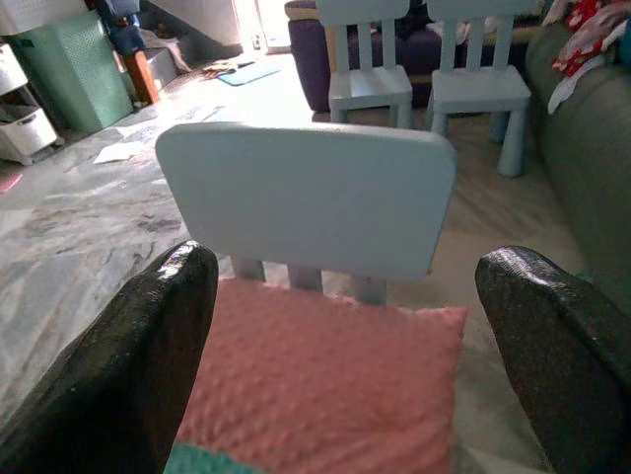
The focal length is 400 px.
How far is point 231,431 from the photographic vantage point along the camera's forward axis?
37.7cm

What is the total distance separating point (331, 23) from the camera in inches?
58.19

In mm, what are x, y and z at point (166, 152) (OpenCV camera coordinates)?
(-183, -99, 497)

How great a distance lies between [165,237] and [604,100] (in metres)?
1.29

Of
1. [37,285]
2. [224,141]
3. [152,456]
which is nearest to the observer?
[152,456]

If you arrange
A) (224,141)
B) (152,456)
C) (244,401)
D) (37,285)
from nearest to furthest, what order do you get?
(152,456)
(244,401)
(224,141)
(37,285)

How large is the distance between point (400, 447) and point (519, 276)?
0.32m

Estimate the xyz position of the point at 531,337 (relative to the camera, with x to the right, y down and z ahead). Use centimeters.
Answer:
(4.3, 2.1, 7.9)

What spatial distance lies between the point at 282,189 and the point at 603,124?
78.9 centimetres

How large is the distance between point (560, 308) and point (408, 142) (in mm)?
334

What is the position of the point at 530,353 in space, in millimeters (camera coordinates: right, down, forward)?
(44, 24, 80)

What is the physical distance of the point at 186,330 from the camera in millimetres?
80

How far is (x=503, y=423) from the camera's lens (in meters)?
0.78

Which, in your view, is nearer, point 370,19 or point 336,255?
point 336,255

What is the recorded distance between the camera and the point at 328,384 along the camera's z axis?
38.6 cm

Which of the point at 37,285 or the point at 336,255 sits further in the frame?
the point at 37,285

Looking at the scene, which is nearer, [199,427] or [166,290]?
[166,290]

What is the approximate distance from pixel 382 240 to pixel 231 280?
0.702 feet

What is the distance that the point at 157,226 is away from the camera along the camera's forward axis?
1.42 m

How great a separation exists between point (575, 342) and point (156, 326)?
0.231ft

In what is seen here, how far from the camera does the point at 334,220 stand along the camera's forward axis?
462 mm

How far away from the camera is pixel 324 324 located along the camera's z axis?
448 millimetres

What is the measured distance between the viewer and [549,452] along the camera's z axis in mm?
76
